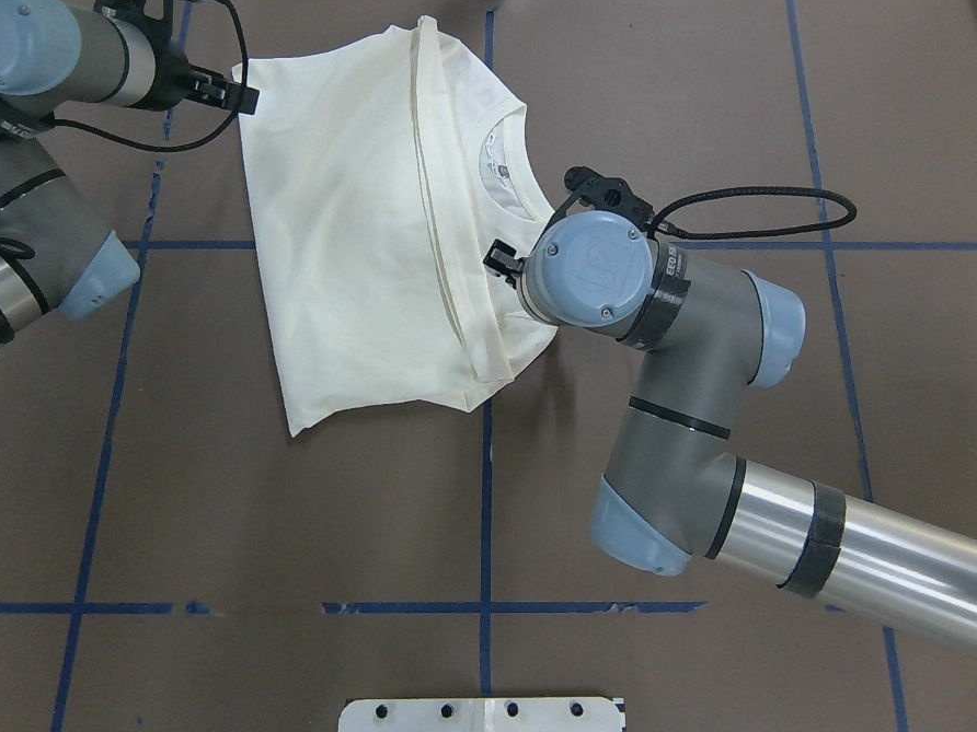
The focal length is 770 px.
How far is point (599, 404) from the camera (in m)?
0.831
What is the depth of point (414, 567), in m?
0.767
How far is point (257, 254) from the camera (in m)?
0.889
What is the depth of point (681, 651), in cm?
74.5
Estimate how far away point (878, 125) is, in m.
0.969
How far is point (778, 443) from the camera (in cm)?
81.9
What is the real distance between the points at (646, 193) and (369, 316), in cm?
36.4
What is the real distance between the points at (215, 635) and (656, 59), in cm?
84.5
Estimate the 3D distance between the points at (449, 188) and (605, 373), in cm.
28.4
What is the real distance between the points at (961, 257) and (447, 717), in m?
0.761
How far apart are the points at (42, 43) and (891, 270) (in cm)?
86.3
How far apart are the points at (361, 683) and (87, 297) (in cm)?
43.2
